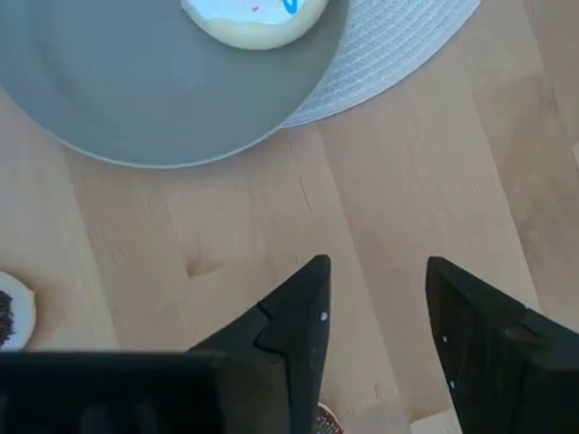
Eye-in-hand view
1. The grey plate @ x=117, y=110 is the target. How far do I shift sideways and vertically to align? Answer in m.
0.132 meters to the left / 0.036 meters up
2. Given the gripper's current pointing direction, how far ahead of the fingertips is the grey plate @ x=117, y=110? Answer in m.
0.118 meters
